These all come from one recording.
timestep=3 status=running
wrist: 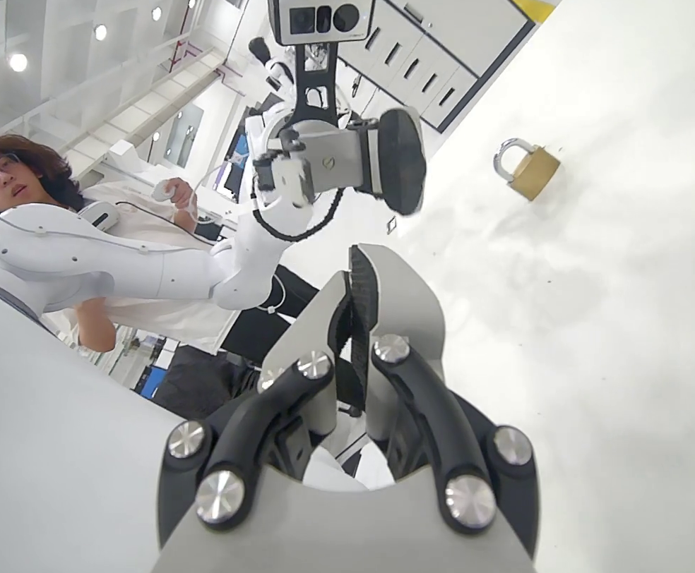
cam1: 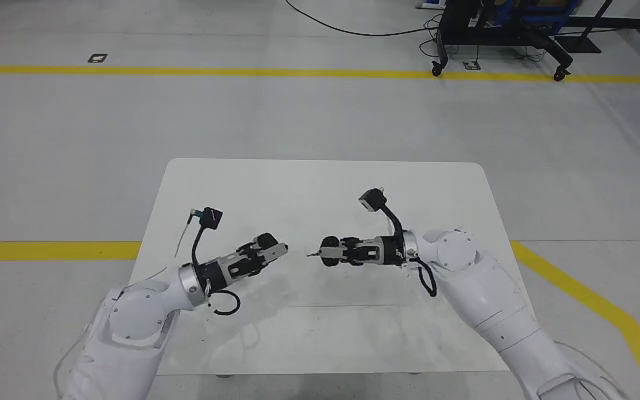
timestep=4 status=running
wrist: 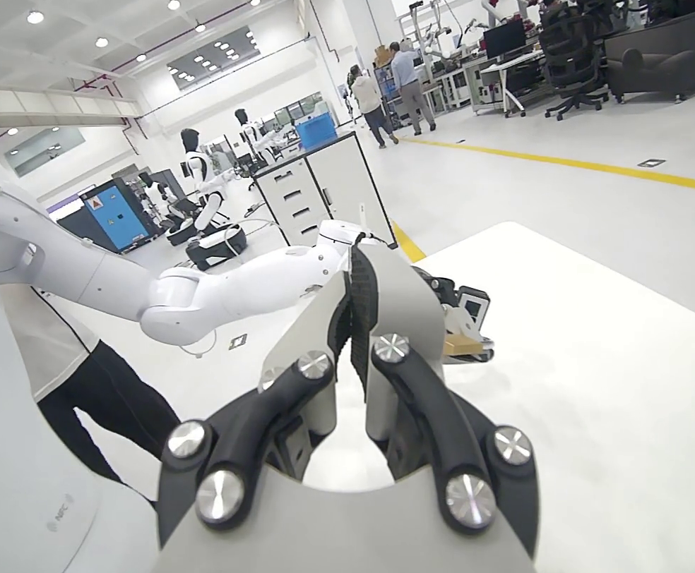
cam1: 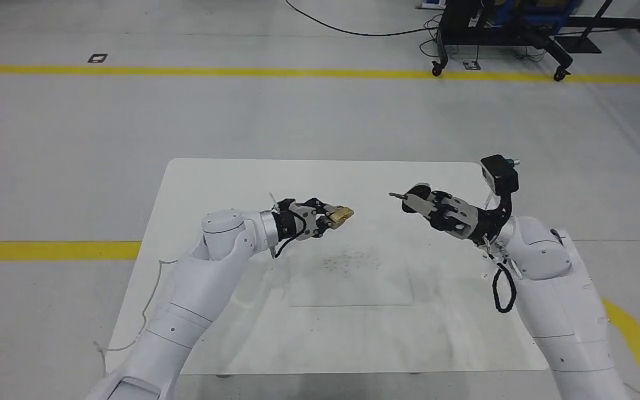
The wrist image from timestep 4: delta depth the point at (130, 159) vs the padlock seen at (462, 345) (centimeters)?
Depth difference is 601.4 cm.

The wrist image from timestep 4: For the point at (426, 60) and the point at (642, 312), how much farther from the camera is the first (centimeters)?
Around 526.6 cm deeper.

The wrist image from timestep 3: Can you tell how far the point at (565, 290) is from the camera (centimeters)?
26.7 cm from the camera.

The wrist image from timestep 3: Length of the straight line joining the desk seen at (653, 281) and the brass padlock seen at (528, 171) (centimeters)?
About 15.6 cm.

